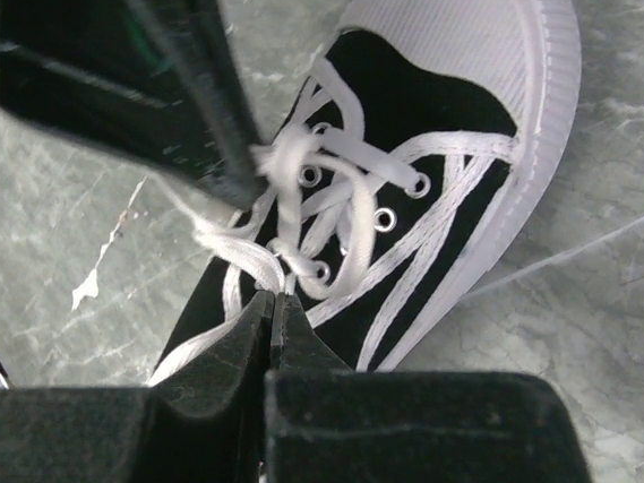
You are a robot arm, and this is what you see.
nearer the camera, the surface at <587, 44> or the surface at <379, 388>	the surface at <379, 388>
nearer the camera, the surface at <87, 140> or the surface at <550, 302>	the surface at <87, 140>
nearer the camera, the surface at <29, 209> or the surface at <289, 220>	the surface at <289, 220>
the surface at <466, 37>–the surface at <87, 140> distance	12.2 centimeters
